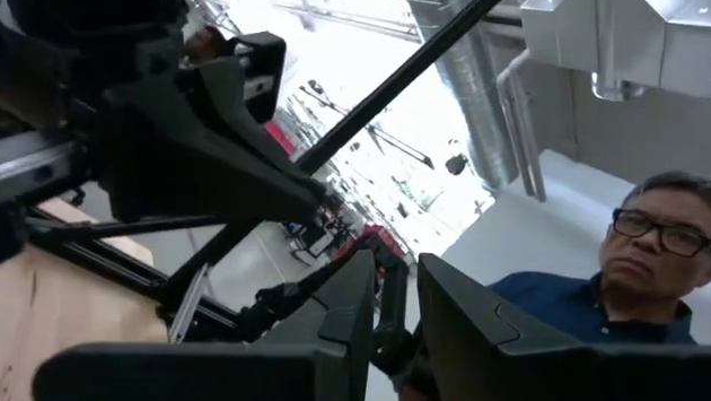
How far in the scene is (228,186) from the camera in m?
0.147

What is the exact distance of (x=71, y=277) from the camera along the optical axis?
541 millimetres

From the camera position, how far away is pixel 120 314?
562mm

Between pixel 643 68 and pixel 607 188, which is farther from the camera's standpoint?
pixel 607 188

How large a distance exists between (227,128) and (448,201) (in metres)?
3.776

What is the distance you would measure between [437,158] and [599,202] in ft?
4.907

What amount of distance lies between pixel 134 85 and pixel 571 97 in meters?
3.226

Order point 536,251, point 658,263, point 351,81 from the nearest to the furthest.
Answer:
point 658,263 → point 536,251 → point 351,81

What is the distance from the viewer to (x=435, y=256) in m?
0.099

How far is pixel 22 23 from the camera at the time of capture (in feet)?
0.476

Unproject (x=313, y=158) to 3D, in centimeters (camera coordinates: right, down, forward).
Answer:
(-7.9, -7.9, 69.1)

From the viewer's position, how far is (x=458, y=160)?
377.4 cm

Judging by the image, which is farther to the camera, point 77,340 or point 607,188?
point 607,188

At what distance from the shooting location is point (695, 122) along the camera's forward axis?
2.158m

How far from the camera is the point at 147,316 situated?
0.613m

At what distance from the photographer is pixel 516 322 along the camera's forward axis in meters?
0.064

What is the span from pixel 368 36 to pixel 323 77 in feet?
1.932

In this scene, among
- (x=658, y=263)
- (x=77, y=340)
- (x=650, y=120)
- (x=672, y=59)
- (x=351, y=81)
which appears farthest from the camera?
(x=351, y=81)

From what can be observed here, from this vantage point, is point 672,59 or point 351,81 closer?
point 672,59

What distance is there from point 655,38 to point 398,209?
99.27 inches

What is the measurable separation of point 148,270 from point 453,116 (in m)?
3.510

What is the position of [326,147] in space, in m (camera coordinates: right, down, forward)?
(-0.054, -0.101, 0.696)

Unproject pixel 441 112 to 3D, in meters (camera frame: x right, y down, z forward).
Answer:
(0.889, -0.906, 3.756)
